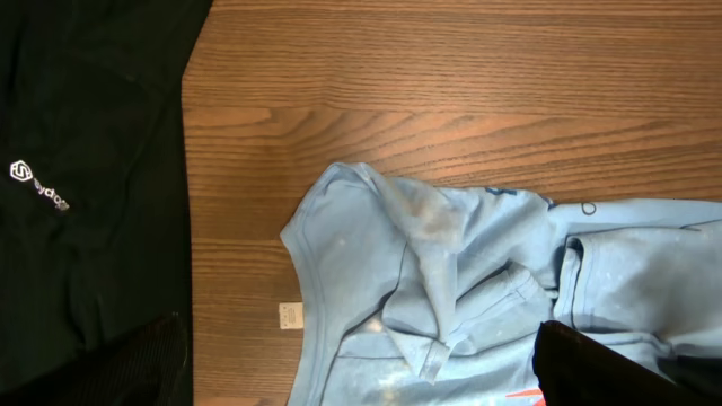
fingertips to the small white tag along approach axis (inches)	8
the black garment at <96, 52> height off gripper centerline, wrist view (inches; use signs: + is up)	2
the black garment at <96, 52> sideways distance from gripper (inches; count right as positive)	-9
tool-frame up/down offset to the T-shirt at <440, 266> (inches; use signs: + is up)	-4
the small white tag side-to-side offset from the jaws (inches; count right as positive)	-3
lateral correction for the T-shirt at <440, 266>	right
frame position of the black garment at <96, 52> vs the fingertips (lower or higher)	higher
